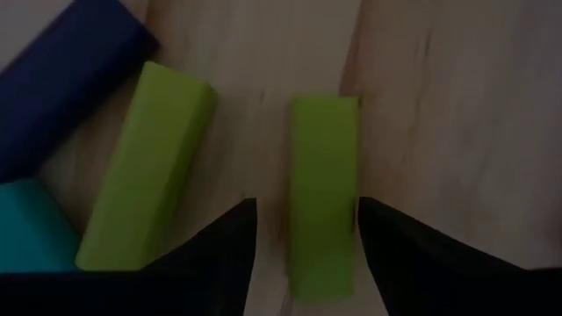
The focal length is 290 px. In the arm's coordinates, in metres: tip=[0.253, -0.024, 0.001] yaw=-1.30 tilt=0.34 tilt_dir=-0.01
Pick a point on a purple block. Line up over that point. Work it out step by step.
Purple block: pixel (61, 79)
Going straight down, the gripper lands at: (309, 210)
Offset right in the image ~ -0.085 m
Offset up in the image ~ 0.048 m
Image right, in the arm's axes = (cos(yaw), sin(yaw)) = (cos(-1.30), sin(-1.30)) = (0.267, -0.964)
Image up, in the arm's axes = (-sin(yaw), cos(yaw)) = (0.964, 0.267)
Move = offset right * image right + offset up * image up = -0.085 * (0.267, -0.964) + 0.048 * (0.964, 0.267) = (0.024, 0.095) m
Target = tip + move = (0.253, -0.024) + (0.024, 0.095) = (0.277, 0.071) m
Length of the move = sqrt(0.024**2 + 0.095**2) = 0.098 m
Lined up already (within 0.02 m)? 0.098 >= 0.02, so no
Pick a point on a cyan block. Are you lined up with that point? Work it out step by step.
Cyan block: pixel (25, 229)
Going straight down, the gripper lands at: (309, 210)
Offset right in the image ~ -0.100 m
Offset up in the image ~ -0.003 m
Image right, in the arm's axes = (cos(yaw), sin(yaw)) = (cos(-1.30), sin(-1.30)) = (0.267, -0.964)
Image up, in the arm's axes = (-sin(yaw), cos(yaw)) = (0.964, 0.267)
Move = offset right * image right + offset up * image up = -0.100 * (0.267, -0.964) + (-0.003) * (0.964, 0.267) = (-0.030, 0.096) m
Target = tip + move = (0.253, -0.024) + (-0.030, 0.096) = (0.223, 0.072) m
Length of the move = sqrt((-0.030)**2 + 0.096**2) = 0.101 m
Lined up (within 0.02 m)? 0.101 >= 0.02, so no
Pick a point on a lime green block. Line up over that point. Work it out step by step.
Lime green block: pixel (324, 175)
Going straight down, the gripper lands at: (309, 210)
Offset right in the image ~ 0.004 m
Offset up in the image ~ 0.013 m
Image right, in the arm's axes = (cos(yaw), sin(yaw)) = (cos(-1.30), sin(-1.30)) = (0.267, -0.964)
Image up, in the arm's axes = (-sin(yaw), cos(yaw)) = (0.964, 0.267)
Move = offset right * image right + offset up * image up = 0.004 * (0.267, -0.964) + 0.013 * (0.964, 0.267) = (0.014, 0.000) m
Target = tip + move = (0.253, -0.024) + (0.014, 0.000) = (0.267, -0.024) m
Length of the move = sqrt(0.014**2 + 0.000**2) = 0.014 m
Lined up already (within 0.02 m)? 0.014 < 0.02, so yes
